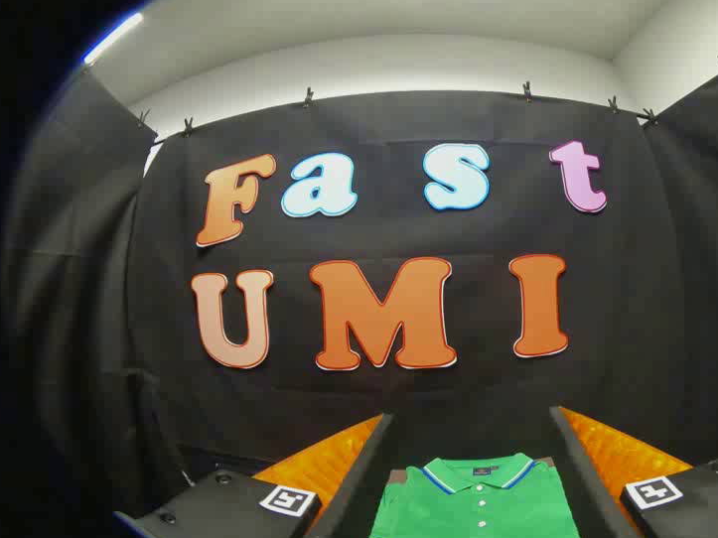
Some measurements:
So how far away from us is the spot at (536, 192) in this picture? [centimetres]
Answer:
Roughly 83.5 cm.
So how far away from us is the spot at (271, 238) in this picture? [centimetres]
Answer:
Roughly 98.8 cm.
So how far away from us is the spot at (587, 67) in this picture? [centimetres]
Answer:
Roughly 102.6 cm.
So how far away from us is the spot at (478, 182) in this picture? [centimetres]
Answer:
Roughly 88.2 cm.
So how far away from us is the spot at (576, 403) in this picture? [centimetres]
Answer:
Roughly 69.5 cm.
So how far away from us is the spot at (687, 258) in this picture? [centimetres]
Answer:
Roughly 62.2 cm.
